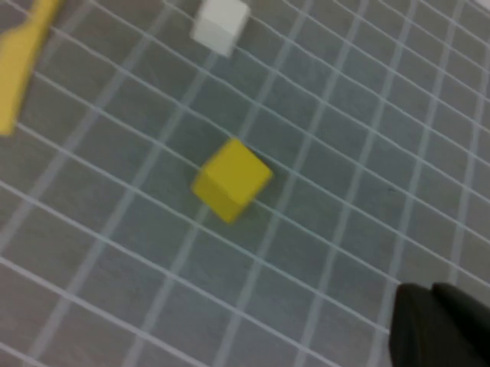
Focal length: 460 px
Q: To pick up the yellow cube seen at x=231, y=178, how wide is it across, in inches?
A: 1.9 in
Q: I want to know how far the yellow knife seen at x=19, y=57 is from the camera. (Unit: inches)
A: 12.3 in
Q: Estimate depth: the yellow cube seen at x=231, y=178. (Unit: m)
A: 0.295 m
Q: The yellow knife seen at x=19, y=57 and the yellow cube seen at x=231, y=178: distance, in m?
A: 0.165 m
